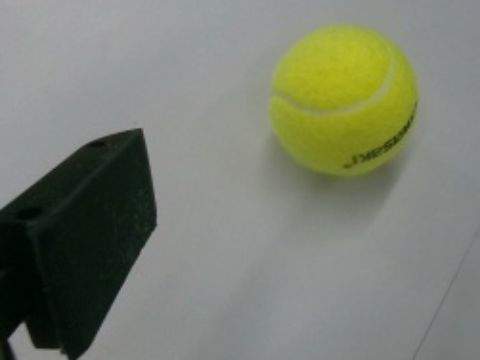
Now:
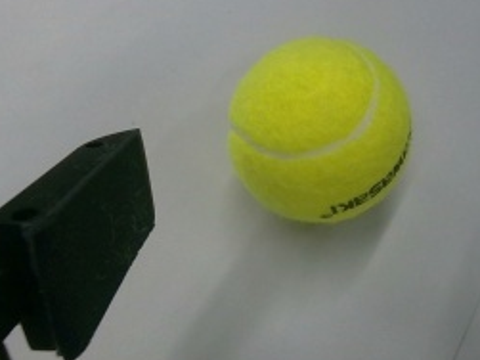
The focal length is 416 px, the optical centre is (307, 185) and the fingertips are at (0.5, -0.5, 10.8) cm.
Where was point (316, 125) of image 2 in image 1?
[345, 88]
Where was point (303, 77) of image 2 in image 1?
[335, 51]
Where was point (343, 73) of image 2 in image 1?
[366, 50]
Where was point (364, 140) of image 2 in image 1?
[382, 102]
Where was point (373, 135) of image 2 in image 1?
[389, 98]
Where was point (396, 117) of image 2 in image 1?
[406, 88]
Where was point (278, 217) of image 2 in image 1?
[306, 170]
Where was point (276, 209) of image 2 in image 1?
[307, 160]
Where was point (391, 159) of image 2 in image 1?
[401, 120]
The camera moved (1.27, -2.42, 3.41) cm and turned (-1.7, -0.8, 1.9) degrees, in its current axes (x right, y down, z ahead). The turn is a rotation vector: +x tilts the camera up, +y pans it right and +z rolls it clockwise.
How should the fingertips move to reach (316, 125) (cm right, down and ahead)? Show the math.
Same point in image 1: (345, 88)
Lens distortion: small
With the camera's turn undone = (345, 88) rotated by (1.7, 0.8, -1.9) degrees = (348, 73)
Disparity in y = 73 − 125 = -52 px
Pixels from centre = 73 − 185 = -112 px
Depth = (focal length × move down − pixels from centre × move ahead) / disparity = (416 × (-2.42) − (-112) × 3.41) / (-52) = (-1006.72 − (-381.92)) / (-52) = -624.8 / (-52) = 12.0 cm
Right of the camera = (x − centre x) × depth / focal length = (316 − 307) × 12.0 / 416 = 0.3 cm
Down from the camera = (y − centre y) × depth / focal length = (125 − 185) × 12.0 / 416 = -1.7 cm
Offset = (right, down, depth) − fingertips = (0.3, -1.7, 12.0) − (0.5, -0.5, 10.8) = (-0.2, -1.2, 1.2) cm
If I closed now, would that point be between the fingertips? no
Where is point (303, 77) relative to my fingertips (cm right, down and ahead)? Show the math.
Same point in image 1: (335, 51)
Lens distortion: small
With the camera's turn undone = (335, 51) rotated by (1.7, 0.8, -1.9) degrees = (336, 36)
Disparity in y = 36 − 77 = -41 px
Pixels from centre = 36 − 185 = -149 px
Depth = (focal length × move down − pixels from centre × move ahead) / disparity = (416 × (-2.42) − (-149) × 3.41) / (-41) = (-1006.72 − (-508.09)) / (-41) = -498.63 / (-41) = 12.2 cm
Right of the camera = (x − centre x) × depth / focal length = (303 − 307) × 12.2 / 416 = -0.1 cm
Down from the camera = (y − centre y) × depth / focal length = (77 − 185) × 12.2 / 416 = -3.2 cm
Offset = (right, down, depth) − fingertips = (-0.1, -3.2, 12.2) − (0.5, -0.5, 10.8) = (-0.6, -2.7, 1.4) cm
If I closed now, would that point be between the fingertips? no
